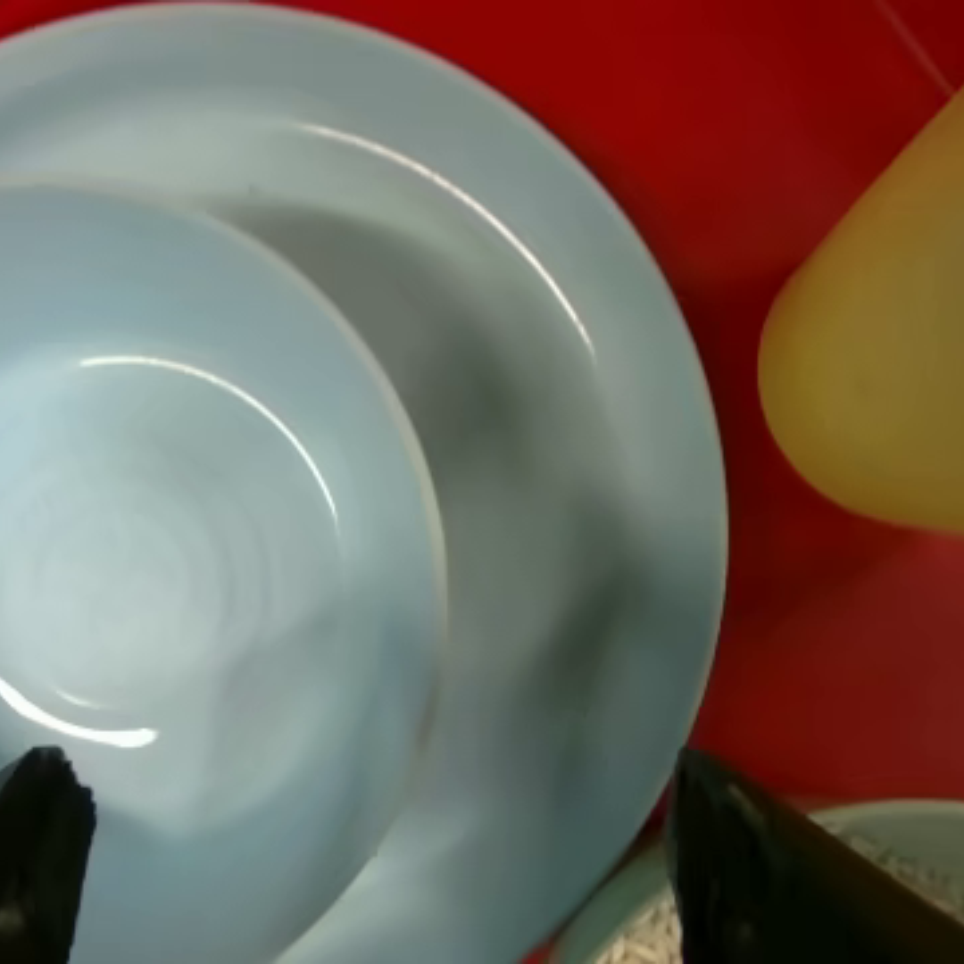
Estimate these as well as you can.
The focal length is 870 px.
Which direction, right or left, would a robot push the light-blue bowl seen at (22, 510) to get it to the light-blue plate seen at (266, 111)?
Right

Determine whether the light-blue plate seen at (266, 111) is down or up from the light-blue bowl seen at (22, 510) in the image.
Up

